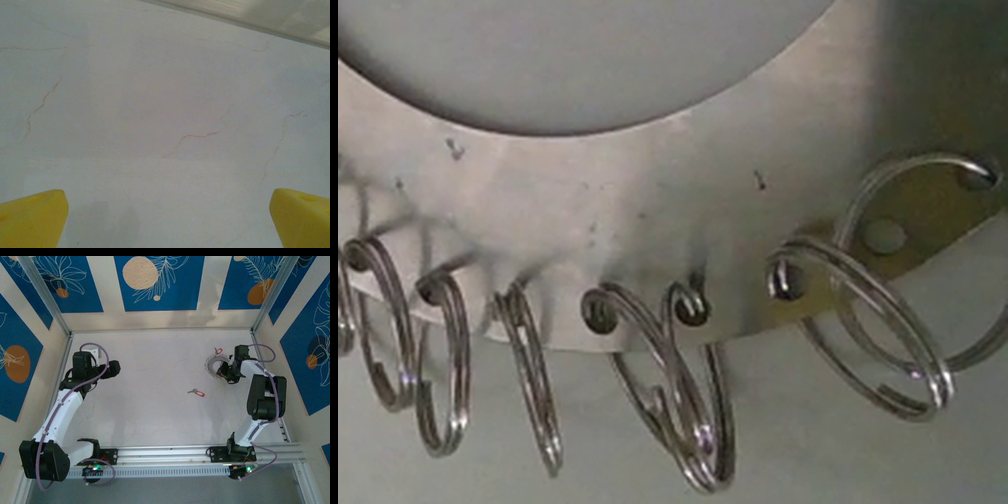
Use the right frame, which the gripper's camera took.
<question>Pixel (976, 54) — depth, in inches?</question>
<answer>4.3 inches</answer>
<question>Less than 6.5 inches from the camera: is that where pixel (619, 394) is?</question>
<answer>Yep</answer>
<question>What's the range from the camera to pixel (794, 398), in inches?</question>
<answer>4.9 inches</answer>
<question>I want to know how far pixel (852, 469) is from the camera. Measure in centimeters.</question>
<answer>12.4 centimeters</answer>
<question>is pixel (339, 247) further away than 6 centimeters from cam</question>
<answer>Yep</answer>
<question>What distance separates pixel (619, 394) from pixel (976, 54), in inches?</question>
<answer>2.3 inches</answer>
